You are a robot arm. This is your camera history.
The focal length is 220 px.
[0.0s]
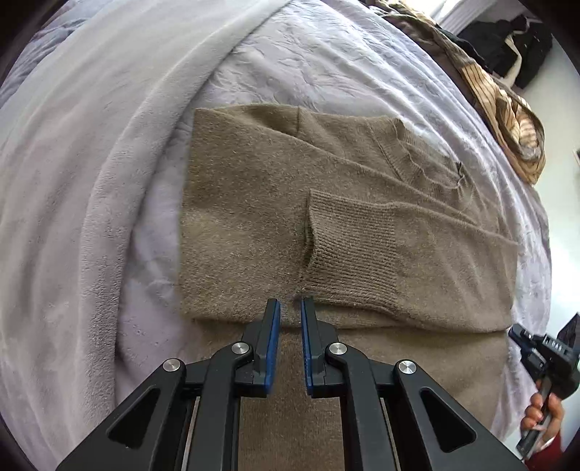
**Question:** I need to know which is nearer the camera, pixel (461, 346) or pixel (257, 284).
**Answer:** Pixel (257, 284).

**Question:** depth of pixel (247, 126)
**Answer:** Approximately 15.4cm.

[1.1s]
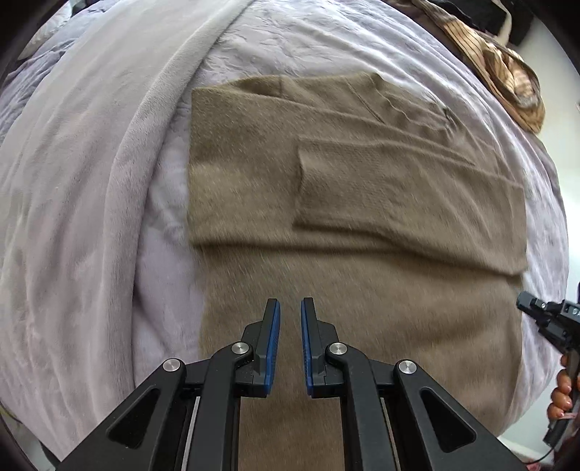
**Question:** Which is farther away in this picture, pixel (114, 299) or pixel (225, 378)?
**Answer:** Pixel (114, 299).

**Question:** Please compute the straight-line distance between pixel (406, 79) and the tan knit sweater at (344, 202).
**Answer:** Approximately 22.0cm.

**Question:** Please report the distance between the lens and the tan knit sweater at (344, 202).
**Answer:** Approximately 16.2cm.

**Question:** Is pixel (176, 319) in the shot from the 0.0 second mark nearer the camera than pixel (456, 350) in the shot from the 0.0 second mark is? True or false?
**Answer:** True.

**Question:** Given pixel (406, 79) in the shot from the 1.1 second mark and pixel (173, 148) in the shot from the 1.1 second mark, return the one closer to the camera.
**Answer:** Pixel (173, 148) in the shot from the 1.1 second mark.

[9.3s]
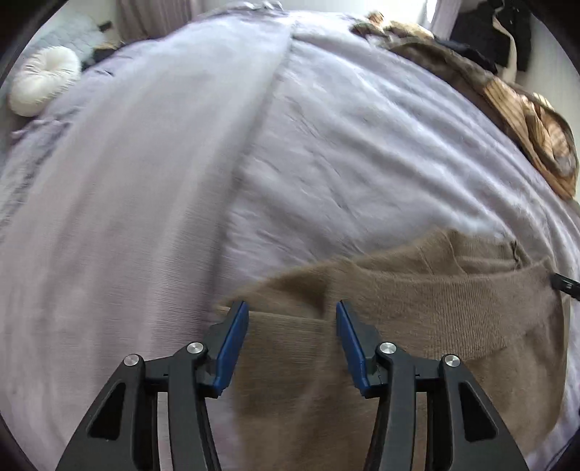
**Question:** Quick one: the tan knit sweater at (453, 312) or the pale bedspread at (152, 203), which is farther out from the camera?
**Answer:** The pale bedspread.

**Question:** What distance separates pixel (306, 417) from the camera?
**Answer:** Approximately 10.5cm.

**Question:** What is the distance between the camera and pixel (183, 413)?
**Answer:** Approximately 4.4cm.

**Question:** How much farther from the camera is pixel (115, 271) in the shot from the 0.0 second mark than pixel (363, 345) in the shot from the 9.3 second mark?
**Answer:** 3.1cm.

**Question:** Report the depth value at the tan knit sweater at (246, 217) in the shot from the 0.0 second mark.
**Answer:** Approximately 14.4cm.

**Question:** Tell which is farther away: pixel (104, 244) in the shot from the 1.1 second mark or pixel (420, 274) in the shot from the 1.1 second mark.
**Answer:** Pixel (420, 274) in the shot from the 1.1 second mark.

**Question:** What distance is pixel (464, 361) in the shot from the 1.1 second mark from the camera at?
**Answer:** Approximately 14.8cm.

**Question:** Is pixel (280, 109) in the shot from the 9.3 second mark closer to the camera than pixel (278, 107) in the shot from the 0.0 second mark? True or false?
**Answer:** False.

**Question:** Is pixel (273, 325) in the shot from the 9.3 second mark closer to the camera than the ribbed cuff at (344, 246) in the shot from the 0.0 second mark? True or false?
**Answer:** True.

